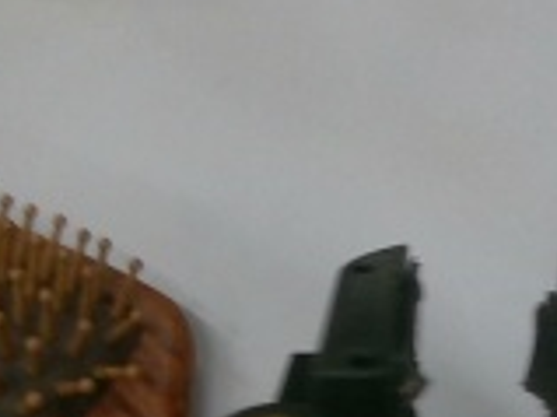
lens-to-pixel column 5, row 166 distance: 0.246 metres
pixel column 348, row 33 range from camera: 0.279 metres
direct distance pixel column 43, row 390–pixel column 5, row 166: 0.098 metres
greater camera distance (pixel column 176, row 155, pixel column 26, row 268): pixel column 176, row 155
